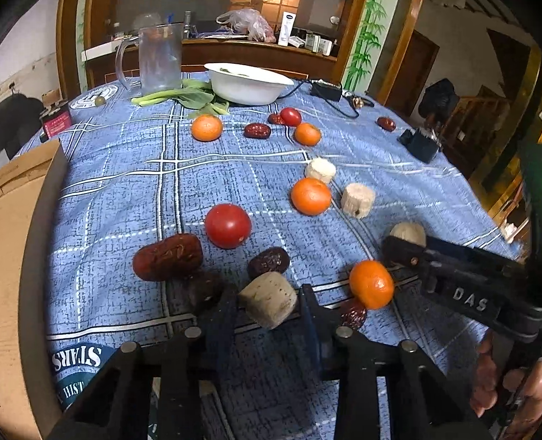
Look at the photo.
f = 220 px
Depth estimate for the pale chunk seen at (268, 305), please. A rough figure will do. Write numbers in words.
=> One hundred two millimetres
Can you tell me whether the point at (438, 117) or the point at (365, 151) is closer to the camera?
=> The point at (365, 151)
Camera distance of the tomato seen at (228, 226)? A rough figure will do. Write numbers in words.
=> One hundred thirty-seven millimetres
Give the pixel coordinates of a white bowl.
=> (247, 84)
